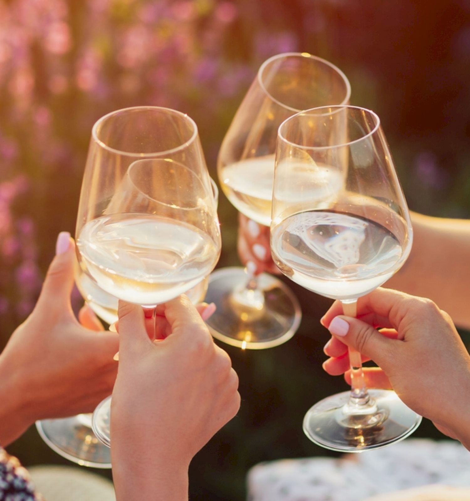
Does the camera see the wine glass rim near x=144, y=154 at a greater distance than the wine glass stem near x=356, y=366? no
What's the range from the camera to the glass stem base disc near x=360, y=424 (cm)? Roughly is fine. It's about 75 centimetres away.
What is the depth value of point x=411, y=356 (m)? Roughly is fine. Somewhere near 0.66 metres.
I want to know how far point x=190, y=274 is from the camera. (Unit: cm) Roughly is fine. It's about 64 centimetres away.
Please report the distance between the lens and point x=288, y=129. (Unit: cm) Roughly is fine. 67 centimetres or so.
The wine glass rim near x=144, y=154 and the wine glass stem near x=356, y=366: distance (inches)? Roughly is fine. approx 9 inches
